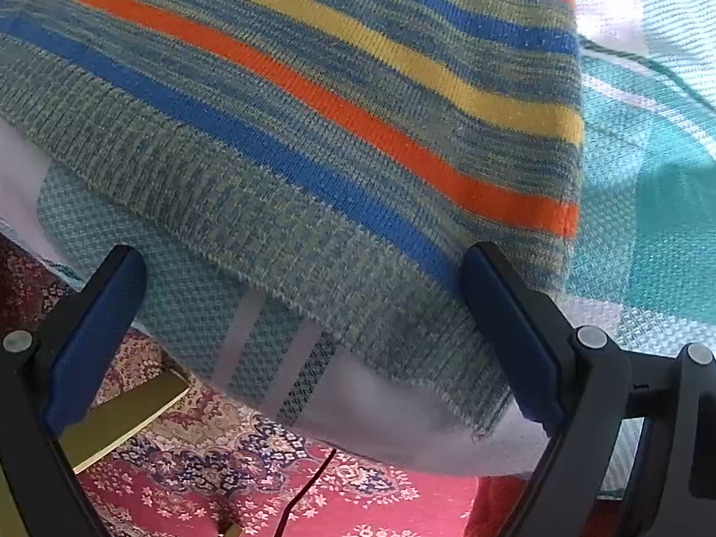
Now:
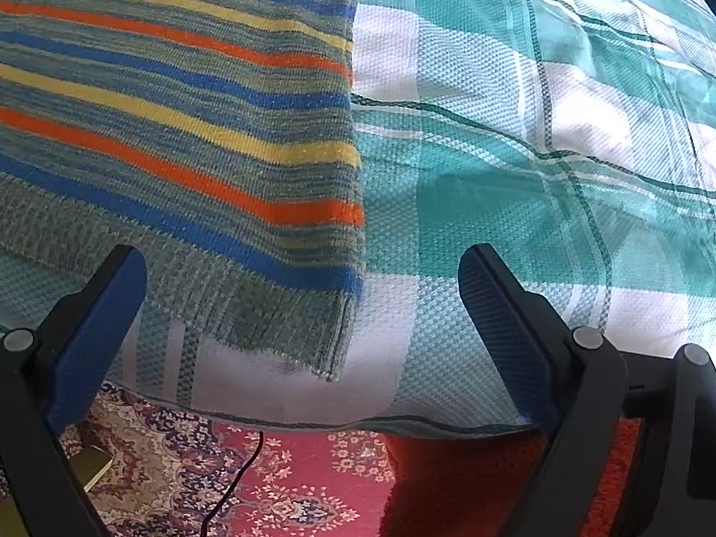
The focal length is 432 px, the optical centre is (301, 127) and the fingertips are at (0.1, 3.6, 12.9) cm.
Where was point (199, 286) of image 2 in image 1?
[360, 285]
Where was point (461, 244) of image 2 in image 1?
[679, 268]
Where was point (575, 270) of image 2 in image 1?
out of view
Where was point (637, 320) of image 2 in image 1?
out of view
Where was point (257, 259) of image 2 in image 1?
[436, 258]
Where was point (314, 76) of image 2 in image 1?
[535, 1]
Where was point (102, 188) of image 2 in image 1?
[239, 120]
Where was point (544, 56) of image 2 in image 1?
out of view
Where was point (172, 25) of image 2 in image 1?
out of view
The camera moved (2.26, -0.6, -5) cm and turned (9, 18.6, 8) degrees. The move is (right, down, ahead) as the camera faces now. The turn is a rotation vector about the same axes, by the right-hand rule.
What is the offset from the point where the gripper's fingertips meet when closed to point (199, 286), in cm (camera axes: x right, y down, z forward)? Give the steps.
Same point in image 1: (360, 285)
Lens distortion: too large to triangulate
Depth by eye ≈ 13.5 cm
Right of the camera ≈ -3.4 cm
Down from the camera ≈ 5.3 cm
Offset = (right, down, depth) − fingertips = (-3.4, 5.3, 13.5) − (0.1, 3.6, 12.9) = (-3.5, 1.7, 0.6) cm
Between the fingers? maybe
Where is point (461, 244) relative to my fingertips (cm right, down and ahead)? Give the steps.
Same point in image 1: (679, 268)
Lens distortion: too large to triangulate
Depth by eye ≈ 15.9 cm
Right of the camera ≈ 6.4 cm
Down from the camera ≈ 4.7 cm
Offset = (right, down, depth) − fingertips = (6.4, 4.7, 15.9) − (0.1, 3.6, 12.9) = (6.3, 1.1, 3.0) cm
Between the fingers? no
